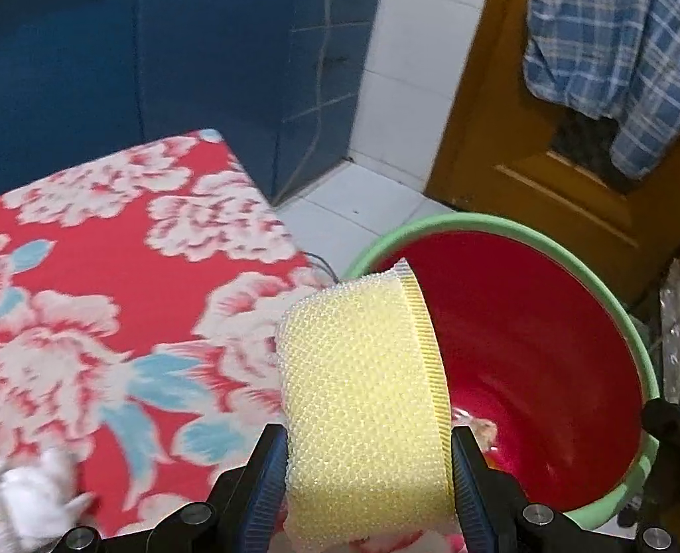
- camera to point 282,173 distance pls
Reply in plain English.
- 42.9 in or so.
- What's the straight distance from point 112,501 over to point 628,198? Reply in plain English.
- Best guess: 48.6 in.
- What's the z-distance of point 144,170 from the camera? Reply in plain English.
- 12.0 in or so.
